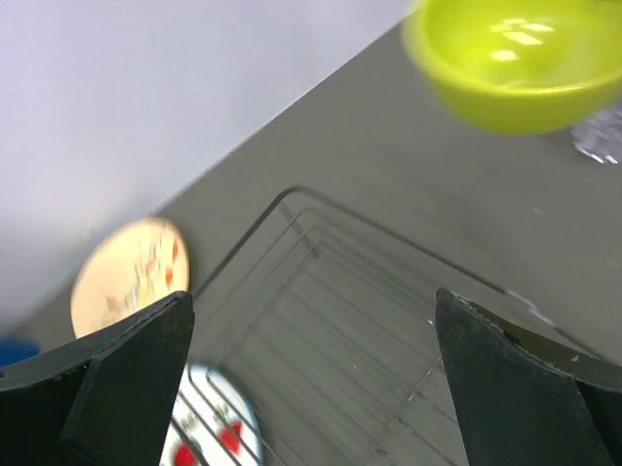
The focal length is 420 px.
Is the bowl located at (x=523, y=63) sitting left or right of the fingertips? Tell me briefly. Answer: That's right.
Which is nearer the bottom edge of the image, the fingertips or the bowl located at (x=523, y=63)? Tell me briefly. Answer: The fingertips are nearer the bottom of the image than the bowl located at (x=523, y=63).
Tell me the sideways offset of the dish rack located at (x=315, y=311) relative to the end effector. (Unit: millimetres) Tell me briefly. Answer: 4 millimeters right, approximately.
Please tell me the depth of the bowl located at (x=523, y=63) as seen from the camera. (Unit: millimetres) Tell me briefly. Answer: Approximately 234 millimeters.
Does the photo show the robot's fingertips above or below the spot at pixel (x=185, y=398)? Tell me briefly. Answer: The robot's fingertips appear above the spot at pixel (x=185, y=398) in the photo.
